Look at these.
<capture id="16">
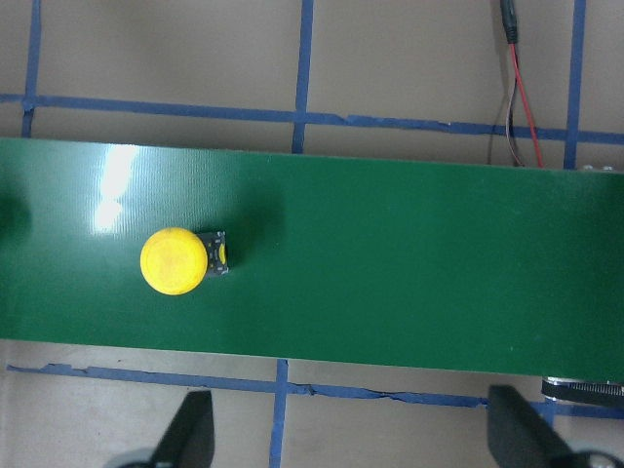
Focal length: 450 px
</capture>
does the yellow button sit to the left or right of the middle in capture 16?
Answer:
Left.
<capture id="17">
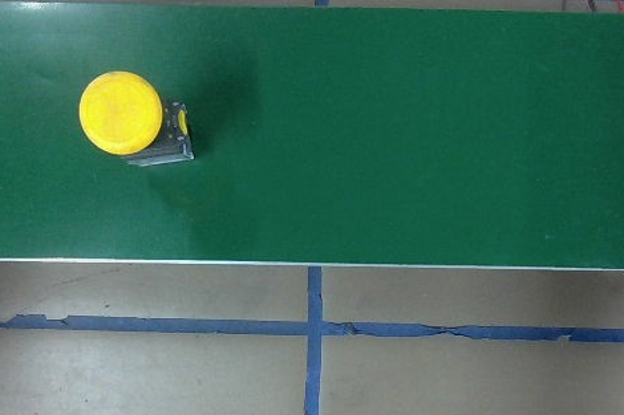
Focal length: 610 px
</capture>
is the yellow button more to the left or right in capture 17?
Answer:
Left.
